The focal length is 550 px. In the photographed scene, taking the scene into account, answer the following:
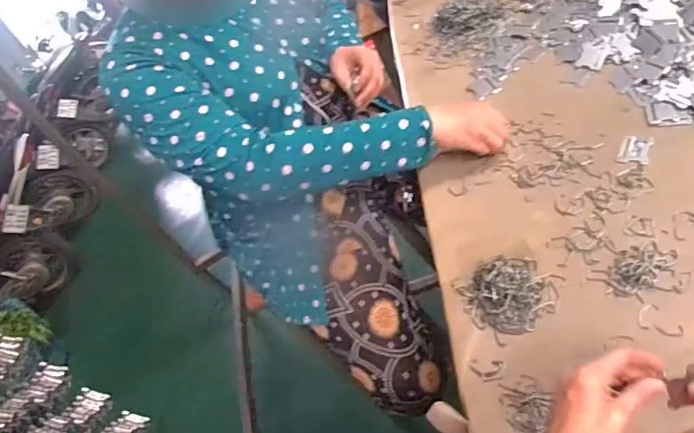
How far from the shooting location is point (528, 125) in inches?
30.34

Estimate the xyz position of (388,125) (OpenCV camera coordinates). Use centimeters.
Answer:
(5.3, -12.3, 73.2)

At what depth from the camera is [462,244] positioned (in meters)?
0.694

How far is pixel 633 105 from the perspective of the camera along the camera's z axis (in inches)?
27.34

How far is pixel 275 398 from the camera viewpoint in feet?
5.502

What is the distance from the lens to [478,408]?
21.50 inches

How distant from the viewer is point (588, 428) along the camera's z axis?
34.3cm

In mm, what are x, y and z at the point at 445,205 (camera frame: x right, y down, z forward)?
(137, -15, 757)

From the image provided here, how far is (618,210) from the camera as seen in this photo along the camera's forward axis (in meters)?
0.604

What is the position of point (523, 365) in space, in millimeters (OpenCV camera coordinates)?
(188, 161, 550)

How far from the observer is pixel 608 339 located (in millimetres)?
515

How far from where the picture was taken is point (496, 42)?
0.945 metres
